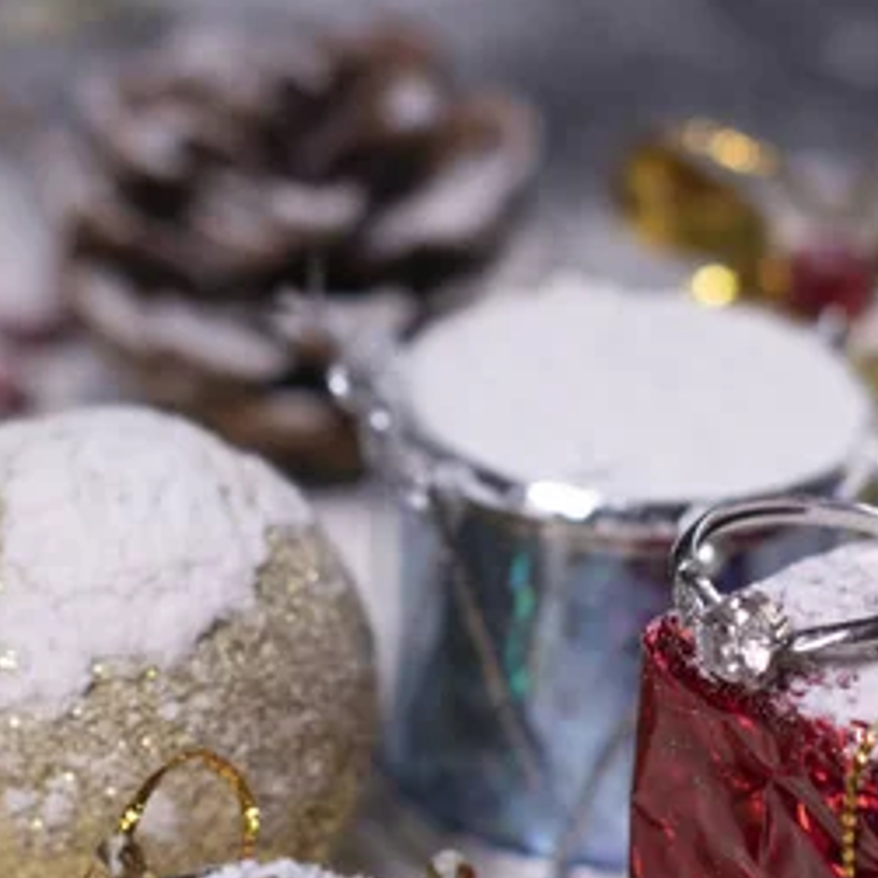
Estimate the camera's range to the diamond engagement ring located at column 764, row 624. Reply in plain English.
Estimated at 0.220 metres.
I'm trying to figure out if the golden glitter ornament ball located at column 85, row 662 or the golden ribbon loop located at column 771, row 194 is closer to the camera. Which? Reply in plain English.
The golden glitter ornament ball, it seems.
Measure how far the golden glitter ornament ball located at column 85, row 662 and the golden ribbon loop located at column 771, row 194 are from each other. Reply in plain English.
That's roughly 0.127 metres.
